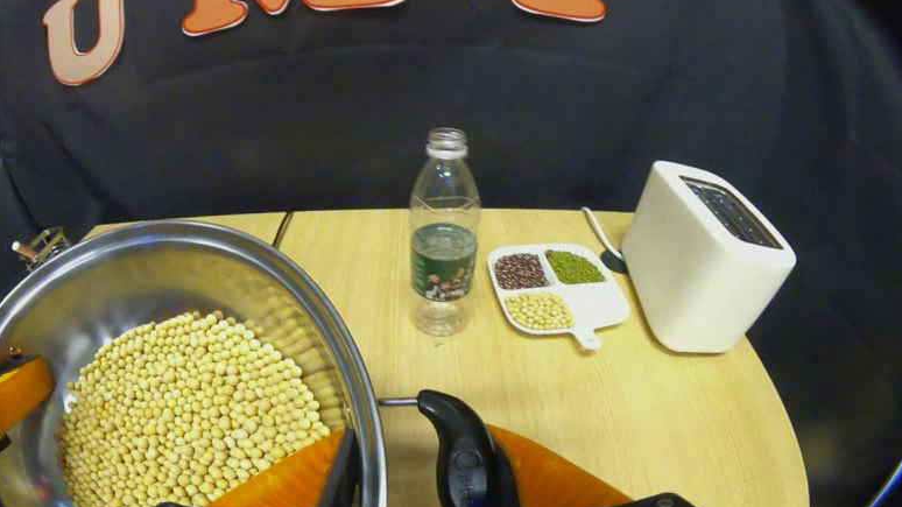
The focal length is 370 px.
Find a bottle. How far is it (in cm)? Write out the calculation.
Pixel: (446, 195)
Edge pixels: (411, 231), (476, 231)
Apparent size = 476 - 411 = 65 px
True size ~ 4.9 cm
Distance from the camera = focal length * true size / apparent size = 370 * 4.9 / 65 = 27.9 cm
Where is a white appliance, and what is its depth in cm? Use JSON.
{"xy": [711, 259], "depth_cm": 23.9}
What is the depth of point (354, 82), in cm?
45.8
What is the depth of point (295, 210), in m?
0.608
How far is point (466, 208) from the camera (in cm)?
26.8
